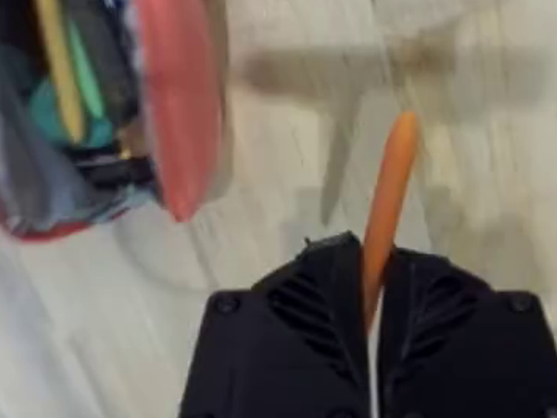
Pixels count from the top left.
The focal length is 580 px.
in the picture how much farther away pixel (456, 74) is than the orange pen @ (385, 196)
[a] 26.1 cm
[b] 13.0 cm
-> b
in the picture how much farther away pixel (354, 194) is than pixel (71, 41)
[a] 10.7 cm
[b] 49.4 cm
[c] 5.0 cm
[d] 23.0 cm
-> c
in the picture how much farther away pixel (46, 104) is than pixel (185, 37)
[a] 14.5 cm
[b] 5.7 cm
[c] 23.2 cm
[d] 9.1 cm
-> b
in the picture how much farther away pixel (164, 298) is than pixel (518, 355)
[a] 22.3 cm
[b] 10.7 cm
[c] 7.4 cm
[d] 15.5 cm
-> a
